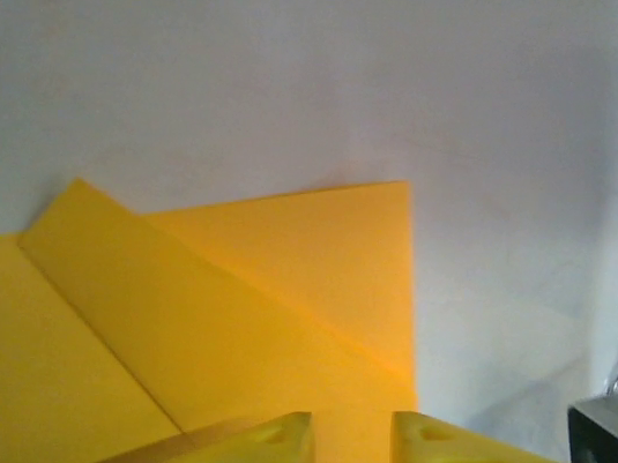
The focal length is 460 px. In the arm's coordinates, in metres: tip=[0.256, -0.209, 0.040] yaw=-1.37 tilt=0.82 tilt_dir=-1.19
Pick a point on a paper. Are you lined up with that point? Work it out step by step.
Paper: at (266, 286)
Where the gripper would land, going straight down: (273, 386)
Offset right in the image ≈ 0.000 m
Offset up in the image ≈ 0.026 m
Image right, in the arm's axes = (cos(yaw), sin(yaw)) = (cos(-1.37), sin(-1.37)) = (0.199, -0.980)
Image up, in the arm's axes = (-sin(yaw), cos(yaw)) = (0.980, 0.199)
Move = offset right · image right + offset up · image up = 0.000 · (0.199, -0.980) + 0.026 · (0.980, 0.199) = (0.025, 0.005) m
Target = tip + move = (0.256, -0.209) + (0.025, 0.005) = (0.281, -0.204) m
Length of the move = √(0.025² + 0.005²) = 0.025 m
Lined up (within 0.02 m)? 0.025 ≥ 0.02, so no
